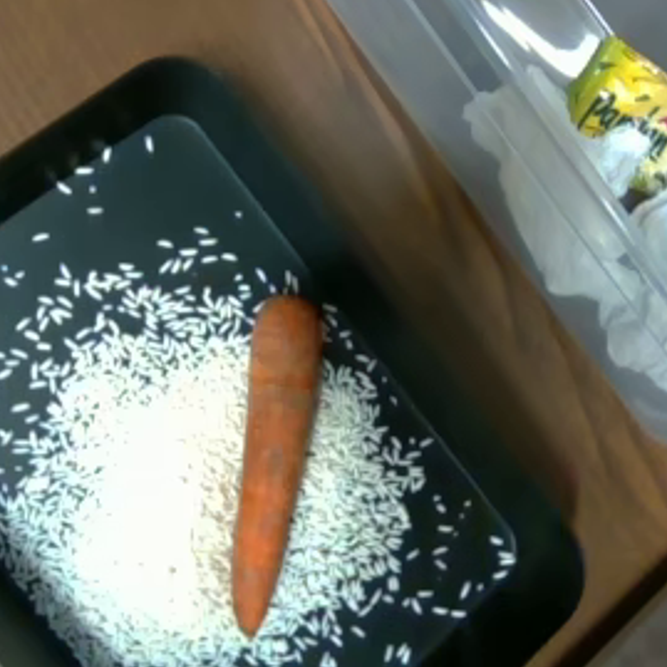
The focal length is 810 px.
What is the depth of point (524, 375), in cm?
36.5
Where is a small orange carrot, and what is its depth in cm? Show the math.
Location: (286, 340)
Opposite edges: (258, 629), (291, 296)
Size in the image = sqrt((291 - 258)^2 + (629 - 296)^2) = 335 px
True size ≈ 12.9 cm
Depth = focal length * true size / size in the image = 810 * 12.9 / 335 = 31.2 cm
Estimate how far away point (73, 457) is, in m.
0.312
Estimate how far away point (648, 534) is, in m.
0.372
